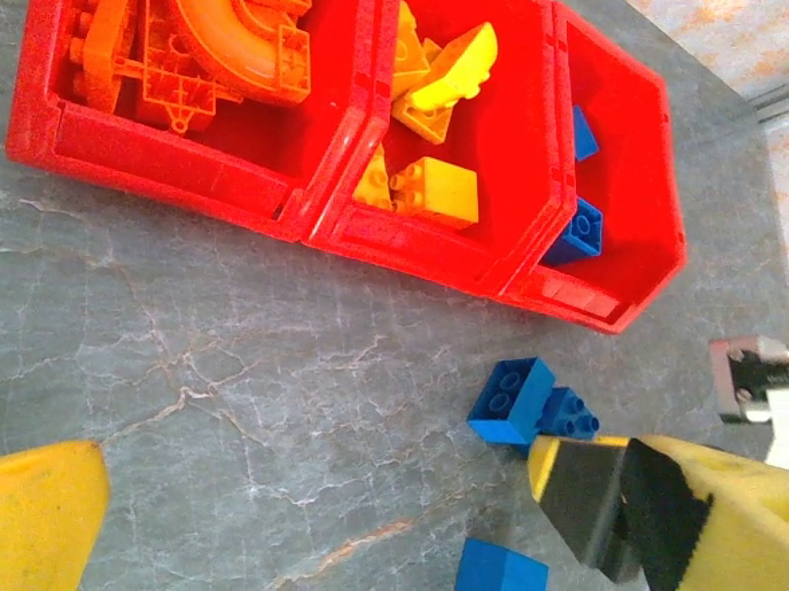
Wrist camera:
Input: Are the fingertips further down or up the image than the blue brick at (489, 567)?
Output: Up
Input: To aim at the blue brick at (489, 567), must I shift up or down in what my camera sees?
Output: Down
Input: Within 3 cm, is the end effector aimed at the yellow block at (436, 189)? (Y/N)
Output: N
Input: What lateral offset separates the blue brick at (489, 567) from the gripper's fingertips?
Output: 7 cm to the right
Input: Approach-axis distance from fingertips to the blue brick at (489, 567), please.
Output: 11 cm
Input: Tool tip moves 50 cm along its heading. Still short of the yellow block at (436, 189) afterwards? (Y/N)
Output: N
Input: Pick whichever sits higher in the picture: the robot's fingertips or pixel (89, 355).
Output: Pixel (89, 355)
